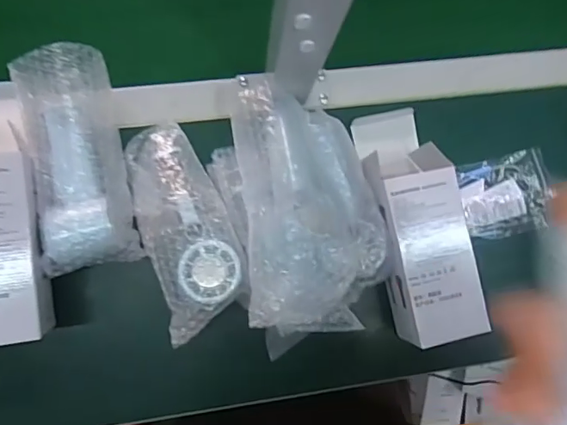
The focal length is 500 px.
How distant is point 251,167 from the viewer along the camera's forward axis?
0.456 metres

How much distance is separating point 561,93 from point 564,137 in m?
0.059

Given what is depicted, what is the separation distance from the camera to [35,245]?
45.1cm

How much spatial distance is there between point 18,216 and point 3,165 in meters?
0.044

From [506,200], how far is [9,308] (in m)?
0.494

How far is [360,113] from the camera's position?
1.727 feet

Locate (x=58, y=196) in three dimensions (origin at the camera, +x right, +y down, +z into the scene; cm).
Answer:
(-19.9, -1.4, 45.2)

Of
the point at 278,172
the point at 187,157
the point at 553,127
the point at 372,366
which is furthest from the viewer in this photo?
the point at 553,127

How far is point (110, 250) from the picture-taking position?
469 mm

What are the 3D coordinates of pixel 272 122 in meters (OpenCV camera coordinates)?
(-0.009, -0.079, 0.438)

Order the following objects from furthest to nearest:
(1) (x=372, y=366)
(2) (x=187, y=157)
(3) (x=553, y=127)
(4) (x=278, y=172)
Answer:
1. (3) (x=553, y=127)
2. (1) (x=372, y=366)
3. (2) (x=187, y=157)
4. (4) (x=278, y=172)

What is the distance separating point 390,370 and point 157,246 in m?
0.312

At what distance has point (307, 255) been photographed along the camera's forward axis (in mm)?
421

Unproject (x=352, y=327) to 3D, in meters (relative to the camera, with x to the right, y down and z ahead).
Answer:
(0.064, 0.106, 0.462)

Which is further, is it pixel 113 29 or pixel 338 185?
pixel 113 29

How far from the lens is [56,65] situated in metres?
0.453

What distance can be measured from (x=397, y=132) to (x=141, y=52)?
335 mm

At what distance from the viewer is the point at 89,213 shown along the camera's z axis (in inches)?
17.84

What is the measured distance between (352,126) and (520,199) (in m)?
0.202

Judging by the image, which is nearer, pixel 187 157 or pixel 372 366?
pixel 187 157

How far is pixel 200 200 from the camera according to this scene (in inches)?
18.47

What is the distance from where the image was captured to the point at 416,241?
0.469 m

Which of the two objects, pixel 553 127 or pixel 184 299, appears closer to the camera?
pixel 184 299
